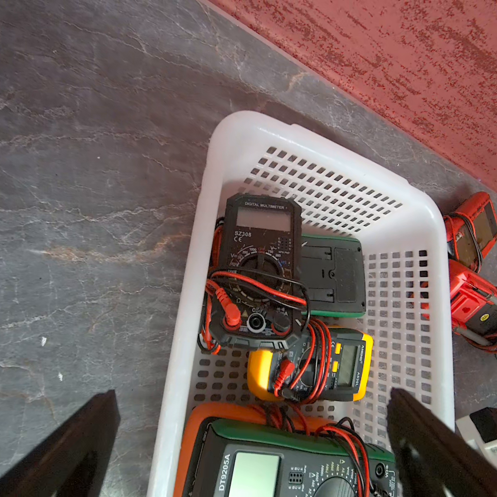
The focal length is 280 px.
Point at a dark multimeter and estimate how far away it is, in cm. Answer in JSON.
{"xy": [249, 459], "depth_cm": 19.1}
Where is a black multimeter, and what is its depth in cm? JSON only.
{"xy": [262, 228], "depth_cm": 22.7}
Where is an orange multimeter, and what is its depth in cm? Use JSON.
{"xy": [472, 223], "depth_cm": 44.4}
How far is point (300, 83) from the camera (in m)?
0.378
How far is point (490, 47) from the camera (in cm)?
34.7
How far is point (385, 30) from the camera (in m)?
0.351
